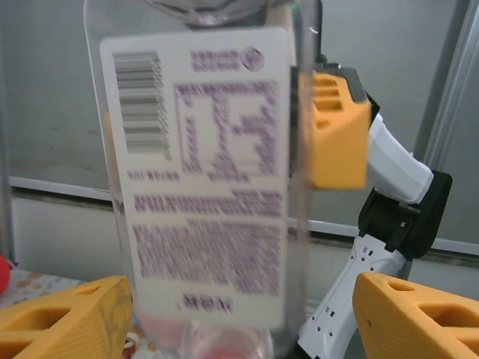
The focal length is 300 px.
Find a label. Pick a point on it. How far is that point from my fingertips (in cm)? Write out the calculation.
Where the fingertips would meet: at (242, 289), depth ≈ 9.3 cm
Label: at (198, 100), depth ≈ 8.3 cm
Forward = object depth - fingertip depth = 8.3 - 9.3 = -1.0 cm
Right of the fingertips ≈ -1.2 cm
Down from the fingertips ≈ -5.7 cm
Straight-line distance = √(forward² + right² + down²) = √((-1.0)² + (-1.2)² + (-5.7)²) = 5.9 cm
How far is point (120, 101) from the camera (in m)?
0.086
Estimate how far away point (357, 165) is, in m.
0.109
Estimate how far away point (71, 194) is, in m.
0.810
